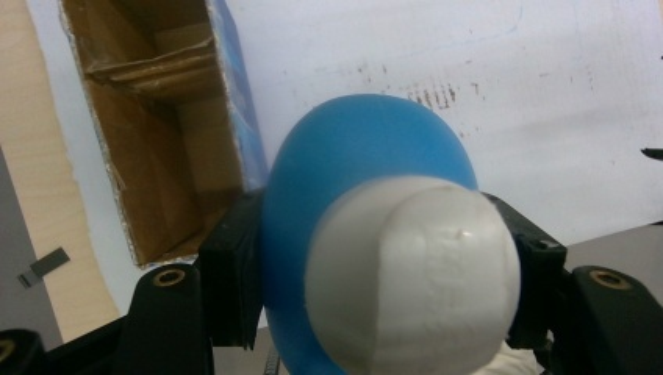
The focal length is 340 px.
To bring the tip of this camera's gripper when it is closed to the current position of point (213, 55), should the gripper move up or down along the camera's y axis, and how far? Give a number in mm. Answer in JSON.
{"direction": "up", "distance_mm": 116}

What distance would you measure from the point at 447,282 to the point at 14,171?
1.819 ft

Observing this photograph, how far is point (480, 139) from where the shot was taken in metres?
0.45

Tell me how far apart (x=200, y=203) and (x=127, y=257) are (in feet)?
0.39

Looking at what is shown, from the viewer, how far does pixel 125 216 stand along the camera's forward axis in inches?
10.30

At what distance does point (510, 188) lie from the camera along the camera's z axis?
45.9 cm

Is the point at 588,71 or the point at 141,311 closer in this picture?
the point at 141,311

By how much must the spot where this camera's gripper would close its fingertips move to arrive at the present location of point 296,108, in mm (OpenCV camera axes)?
(-54, -107, 314)

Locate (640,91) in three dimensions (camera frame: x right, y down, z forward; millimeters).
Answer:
(426, -134, 465)

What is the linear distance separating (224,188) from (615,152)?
0.53 meters

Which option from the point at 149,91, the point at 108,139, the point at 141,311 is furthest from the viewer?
the point at 149,91

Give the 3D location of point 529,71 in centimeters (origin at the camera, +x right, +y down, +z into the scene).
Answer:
(26.4, -15.7, 45.1)

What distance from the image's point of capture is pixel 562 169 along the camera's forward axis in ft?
1.52

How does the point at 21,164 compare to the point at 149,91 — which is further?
the point at 21,164

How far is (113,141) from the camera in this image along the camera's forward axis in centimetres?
26.5

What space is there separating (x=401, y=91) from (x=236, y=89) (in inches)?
8.87

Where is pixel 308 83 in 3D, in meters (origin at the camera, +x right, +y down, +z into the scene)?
(-0.029, -0.131, 0.427)

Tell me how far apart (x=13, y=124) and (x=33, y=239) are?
0.15 m

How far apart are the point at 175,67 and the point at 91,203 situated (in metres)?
0.24

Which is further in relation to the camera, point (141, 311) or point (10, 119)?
point (10, 119)

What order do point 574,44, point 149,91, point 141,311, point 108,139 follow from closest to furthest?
point 141,311 → point 108,139 → point 149,91 → point 574,44

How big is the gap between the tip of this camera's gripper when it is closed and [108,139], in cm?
23.7

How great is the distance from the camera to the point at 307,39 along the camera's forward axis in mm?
423

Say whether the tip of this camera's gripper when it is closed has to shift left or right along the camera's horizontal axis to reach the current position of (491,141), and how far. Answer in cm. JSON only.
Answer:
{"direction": "right", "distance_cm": 20.4}

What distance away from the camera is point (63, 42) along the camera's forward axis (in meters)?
0.40

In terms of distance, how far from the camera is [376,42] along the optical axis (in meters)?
0.43

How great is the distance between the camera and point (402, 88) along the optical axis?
43.8 cm
